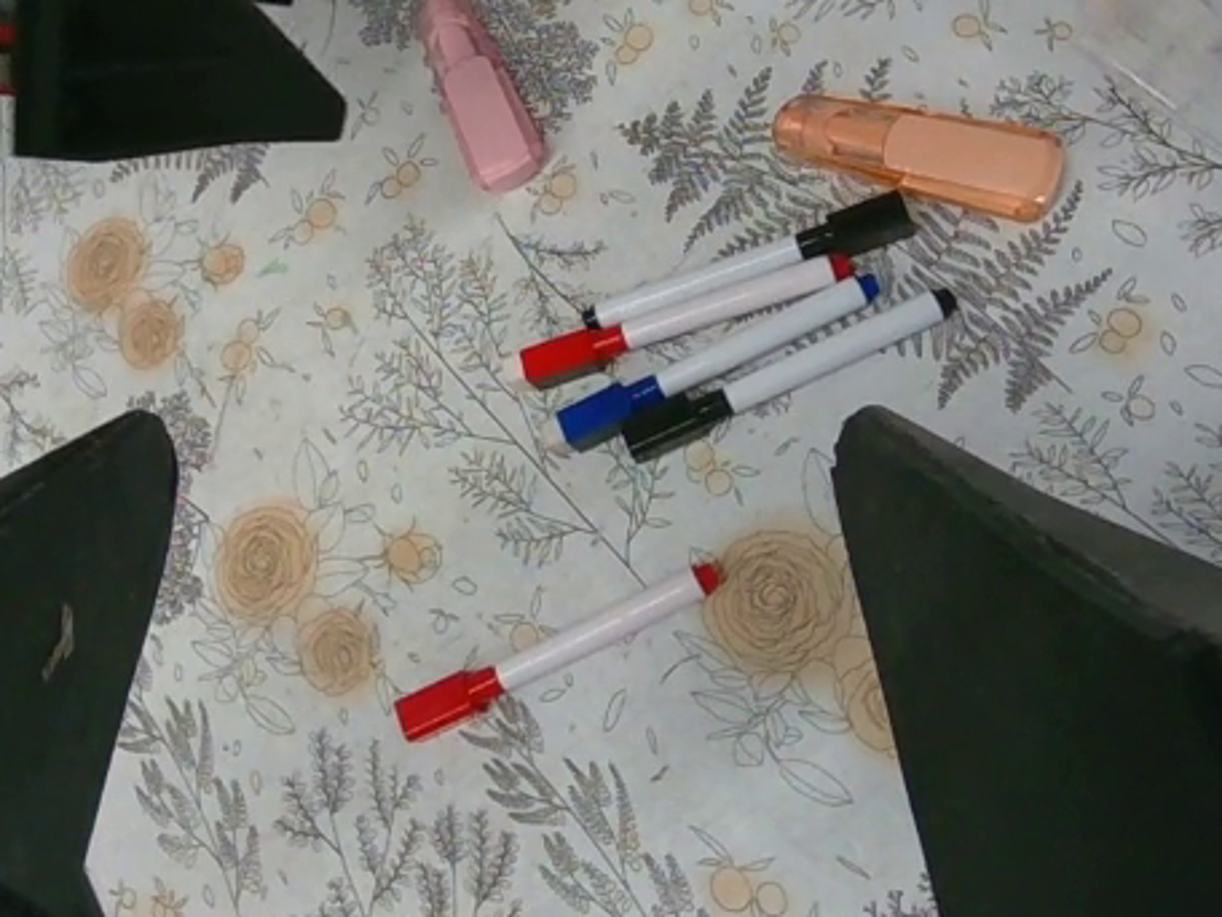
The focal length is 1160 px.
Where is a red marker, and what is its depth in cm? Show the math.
Location: (566, 357)
Edge pixels: (515, 375), (850, 263)
Apparent span = √((850 - 515)² + (375 - 263)²) = 353 px
Actual span ≈ 10.9 cm
Distance from the camera = focal length × actual span / apparent span = 1160 × 10.9 / 353 = 35.8 cm
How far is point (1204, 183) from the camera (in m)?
0.326
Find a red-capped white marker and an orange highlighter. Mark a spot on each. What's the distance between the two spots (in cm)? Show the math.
Red-capped white marker: pixel (438, 706), depth ≈ 34.5 cm
Orange highlighter: pixel (984, 164), depth ≈ 33.6 cm
Offset across the image ≈ 22.6 cm
Depth offset = 34.5 - 33.6 = 0.9 cm
Total distance = √(offset across the image² + depth offset²) = √(22.6² + 0.9²) = 22.6 cm
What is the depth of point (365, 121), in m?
0.440
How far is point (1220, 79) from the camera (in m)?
0.333
